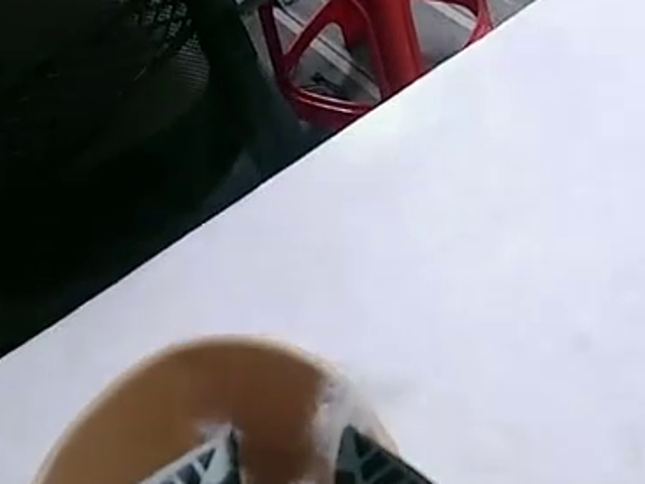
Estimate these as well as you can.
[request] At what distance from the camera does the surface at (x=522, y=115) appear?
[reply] Roughly 38.1 centimetres from the viewpoint.
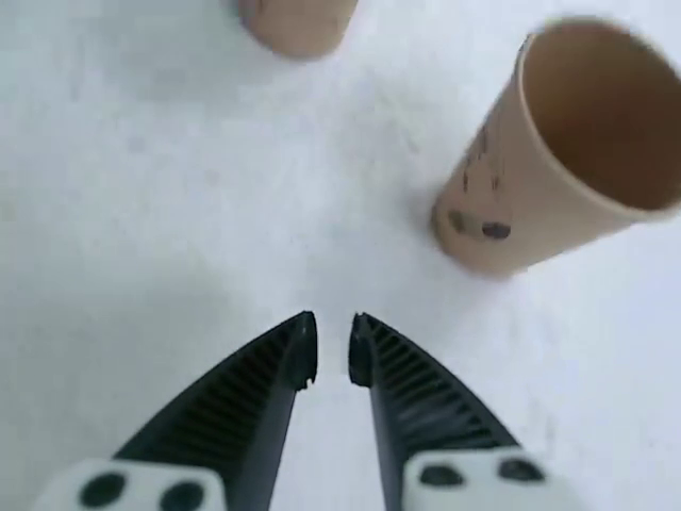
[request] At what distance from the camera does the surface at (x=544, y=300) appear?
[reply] Roughly 22.7 centimetres from the viewpoint.
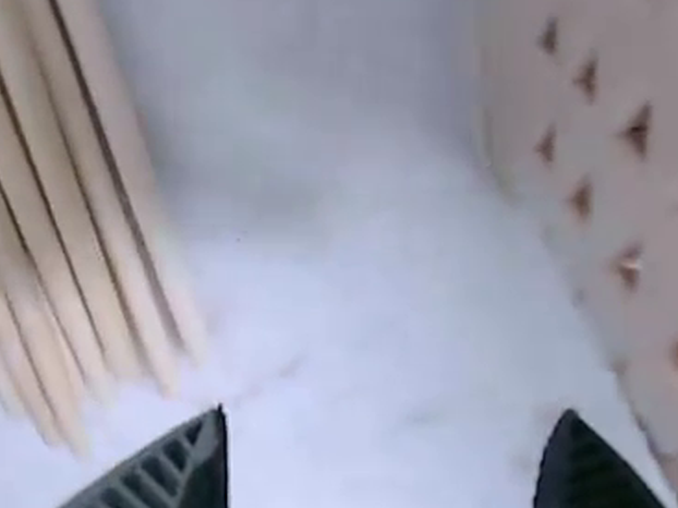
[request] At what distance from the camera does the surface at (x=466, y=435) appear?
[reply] Roughly 19.0 centimetres from the viewpoint.
